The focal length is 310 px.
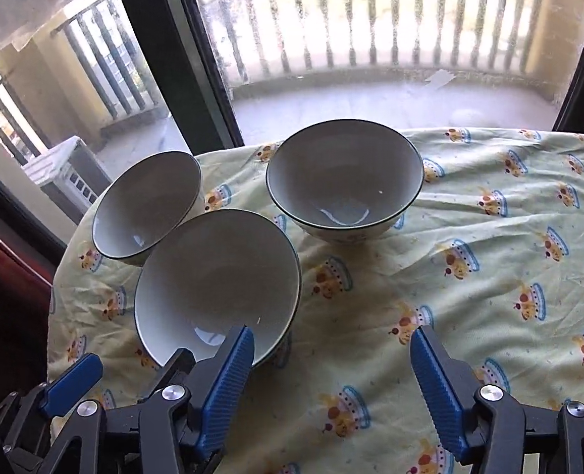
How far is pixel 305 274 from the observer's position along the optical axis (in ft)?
0.89

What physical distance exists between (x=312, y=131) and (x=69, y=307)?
337 mm

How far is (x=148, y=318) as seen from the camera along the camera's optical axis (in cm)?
20.4

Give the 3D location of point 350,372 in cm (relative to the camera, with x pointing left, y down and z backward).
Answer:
(-4.2, 10.2, -21.4)

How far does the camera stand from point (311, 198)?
0.27 meters

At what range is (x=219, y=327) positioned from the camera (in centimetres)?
22.8

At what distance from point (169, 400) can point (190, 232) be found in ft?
0.57

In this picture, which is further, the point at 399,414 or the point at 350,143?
the point at 350,143

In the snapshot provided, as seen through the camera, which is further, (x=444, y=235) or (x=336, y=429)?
(x=444, y=235)

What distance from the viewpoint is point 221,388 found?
0.273 feet

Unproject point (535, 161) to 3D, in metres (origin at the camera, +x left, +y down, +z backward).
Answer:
(-0.296, -0.101, -0.290)

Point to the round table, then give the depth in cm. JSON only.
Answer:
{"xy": [536, 259], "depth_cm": 22.8}

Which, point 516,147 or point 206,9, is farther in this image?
point 206,9

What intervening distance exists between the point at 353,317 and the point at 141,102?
236.7 cm

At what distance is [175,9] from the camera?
0.34 meters

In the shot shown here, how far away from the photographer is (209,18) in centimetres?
39.9

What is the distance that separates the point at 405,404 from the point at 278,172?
210mm

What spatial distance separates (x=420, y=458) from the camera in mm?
169
